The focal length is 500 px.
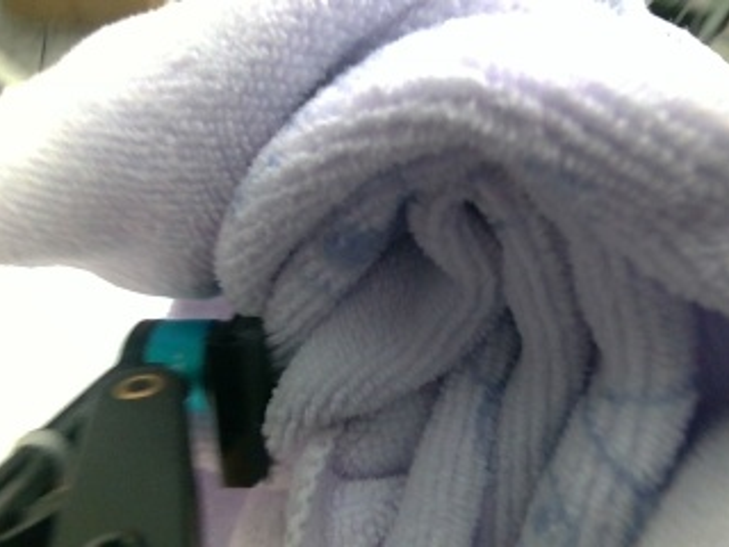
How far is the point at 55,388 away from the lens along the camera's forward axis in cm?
18.5

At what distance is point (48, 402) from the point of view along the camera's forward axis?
0.593 feet

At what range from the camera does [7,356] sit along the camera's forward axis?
0.192 m

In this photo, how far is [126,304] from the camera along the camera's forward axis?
22.2 cm

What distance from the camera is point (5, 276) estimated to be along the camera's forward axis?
223 millimetres

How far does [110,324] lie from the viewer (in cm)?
21.2

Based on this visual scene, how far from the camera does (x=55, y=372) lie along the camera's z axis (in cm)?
19.0

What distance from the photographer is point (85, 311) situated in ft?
0.707

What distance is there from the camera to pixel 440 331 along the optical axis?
0.080 metres
